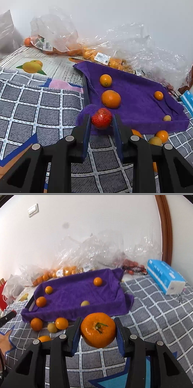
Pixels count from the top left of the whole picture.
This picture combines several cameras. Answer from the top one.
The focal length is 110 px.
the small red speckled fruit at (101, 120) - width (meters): 0.024
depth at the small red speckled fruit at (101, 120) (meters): 0.116
